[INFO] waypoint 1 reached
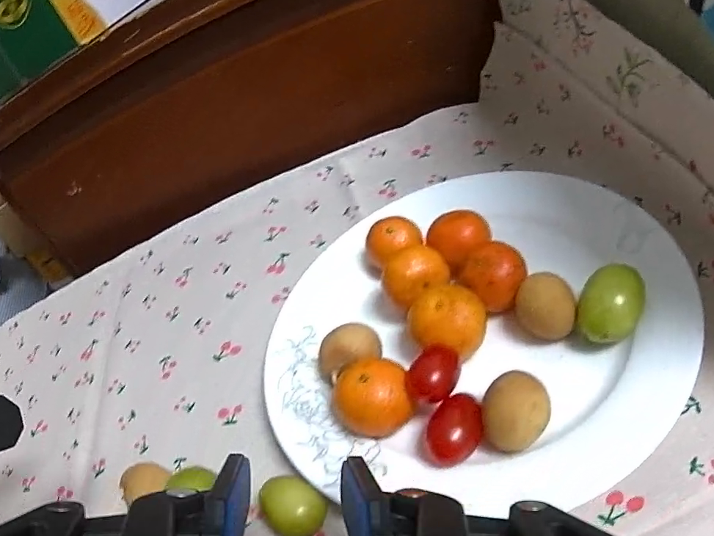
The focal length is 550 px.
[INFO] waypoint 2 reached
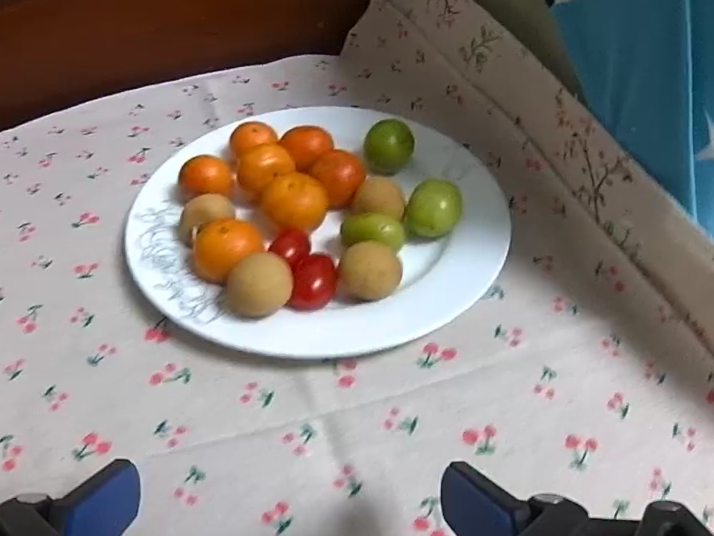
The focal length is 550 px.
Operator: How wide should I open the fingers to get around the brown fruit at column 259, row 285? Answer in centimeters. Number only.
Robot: 3.1
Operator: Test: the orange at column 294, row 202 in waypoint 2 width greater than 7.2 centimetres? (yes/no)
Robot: no
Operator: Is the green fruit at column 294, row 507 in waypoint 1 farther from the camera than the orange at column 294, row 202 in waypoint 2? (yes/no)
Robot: no
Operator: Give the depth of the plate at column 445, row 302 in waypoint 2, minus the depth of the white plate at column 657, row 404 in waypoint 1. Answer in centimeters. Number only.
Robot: 7.2
